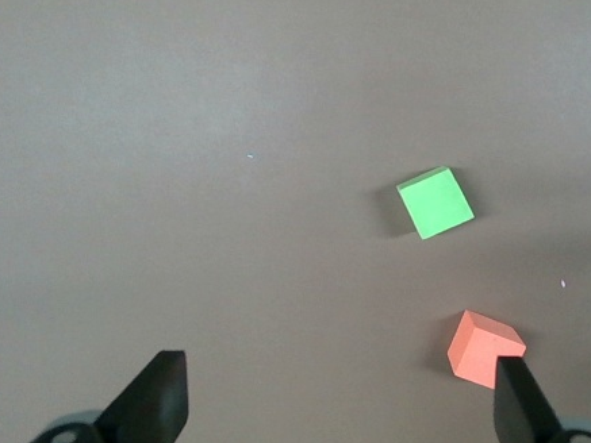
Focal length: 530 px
**Question:** How far do the arm's fingertips sit from the pink block located at x=483, y=339? In metres, please.
**Answer:** about 0.45 m

**Question:** Straight-line distance, gripper fingertips to the green cube located at x=434, y=201? In metres, please.
**Answer:** about 0.40 m

